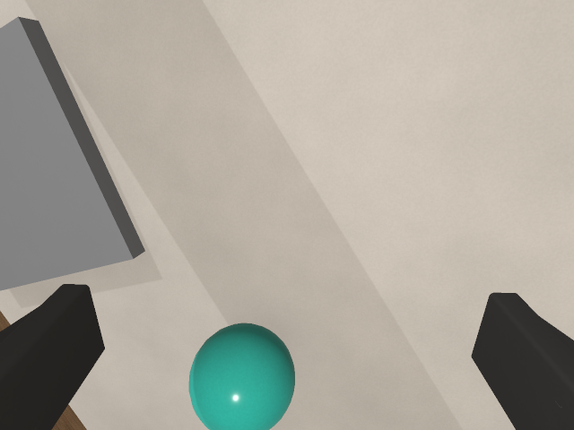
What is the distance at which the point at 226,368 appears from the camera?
12.4cm

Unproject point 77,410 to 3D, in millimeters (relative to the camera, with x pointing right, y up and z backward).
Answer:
(-132, -124, -219)

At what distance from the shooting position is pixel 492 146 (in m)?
0.11

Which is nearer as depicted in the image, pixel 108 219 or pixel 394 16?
pixel 394 16

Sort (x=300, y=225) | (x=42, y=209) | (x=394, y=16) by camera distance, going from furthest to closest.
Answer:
(x=42, y=209) > (x=300, y=225) > (x=394, y=16)

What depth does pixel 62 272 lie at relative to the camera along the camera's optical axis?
0.554 feet

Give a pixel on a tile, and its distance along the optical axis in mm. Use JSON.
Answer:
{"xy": [51, 172], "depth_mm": 150}

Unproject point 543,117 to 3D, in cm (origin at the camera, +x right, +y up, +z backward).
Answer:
(7.7, 2.9, -10.4)

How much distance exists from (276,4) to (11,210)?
0.15 m

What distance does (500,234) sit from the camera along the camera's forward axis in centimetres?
11.8

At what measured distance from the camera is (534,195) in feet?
0.37

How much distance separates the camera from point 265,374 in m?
0.13

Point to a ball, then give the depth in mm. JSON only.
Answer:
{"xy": [242, 379], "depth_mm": 123}

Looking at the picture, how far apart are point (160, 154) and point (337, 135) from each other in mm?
73

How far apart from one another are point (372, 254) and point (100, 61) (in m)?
0.13

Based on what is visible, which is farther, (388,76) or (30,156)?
(30,156)

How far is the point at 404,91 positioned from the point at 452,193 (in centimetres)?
3.8

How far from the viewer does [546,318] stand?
123 millimetres

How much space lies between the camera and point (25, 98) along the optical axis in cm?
14.1
